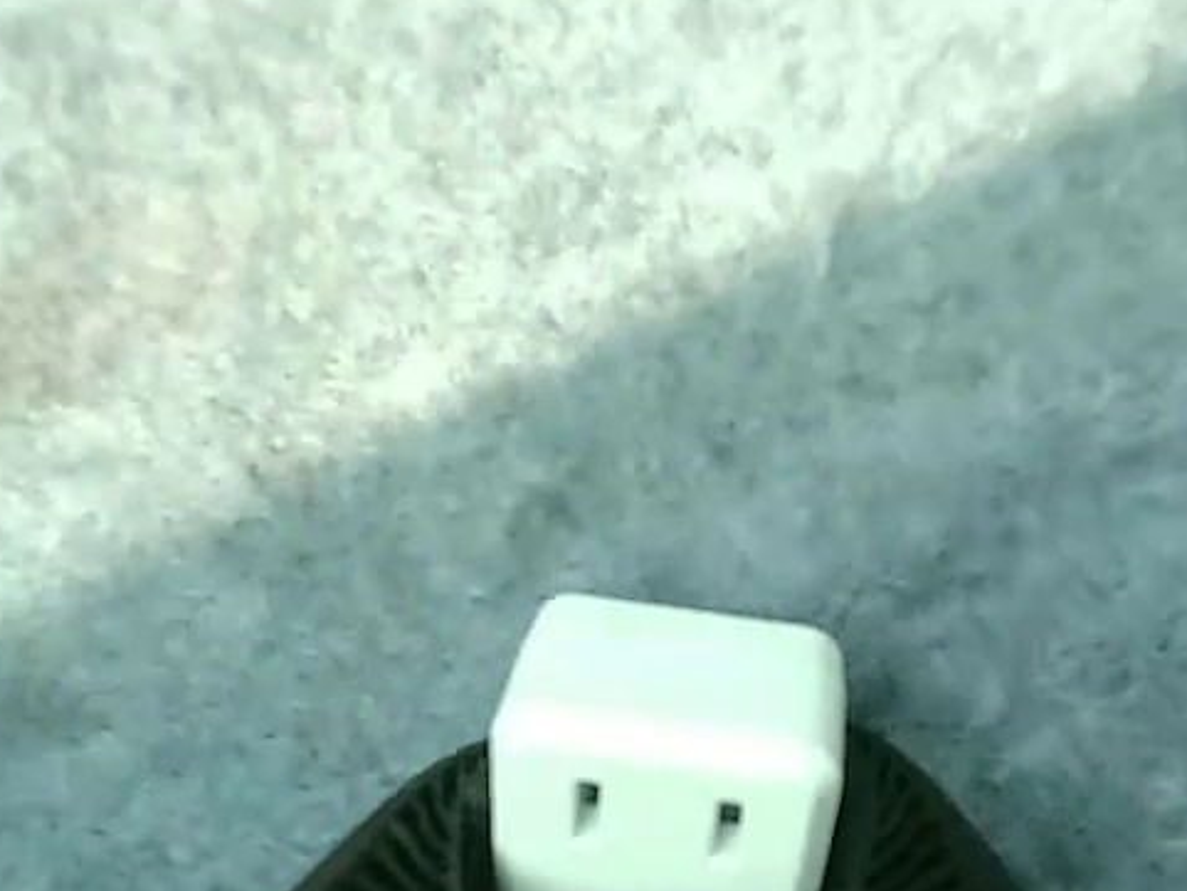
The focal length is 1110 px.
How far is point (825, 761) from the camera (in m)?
0.097
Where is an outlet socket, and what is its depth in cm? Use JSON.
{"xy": [672, 709], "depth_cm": 9.9}
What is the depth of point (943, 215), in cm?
11.3
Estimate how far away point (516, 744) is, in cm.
9.8
